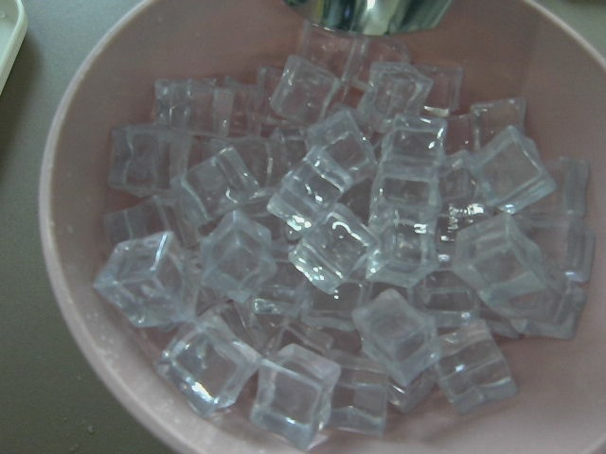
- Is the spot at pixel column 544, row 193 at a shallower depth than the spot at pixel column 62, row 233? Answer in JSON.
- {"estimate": false}
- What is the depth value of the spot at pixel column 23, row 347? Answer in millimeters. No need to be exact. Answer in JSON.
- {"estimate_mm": 203}
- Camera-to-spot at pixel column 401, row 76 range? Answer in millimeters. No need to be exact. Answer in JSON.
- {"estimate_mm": 196}
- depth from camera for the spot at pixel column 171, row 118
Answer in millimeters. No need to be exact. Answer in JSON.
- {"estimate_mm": 183}
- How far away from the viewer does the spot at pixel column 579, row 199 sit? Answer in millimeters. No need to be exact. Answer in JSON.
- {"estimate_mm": 185}
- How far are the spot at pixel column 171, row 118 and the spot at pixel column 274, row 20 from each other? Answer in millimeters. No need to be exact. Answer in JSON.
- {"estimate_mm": 65}
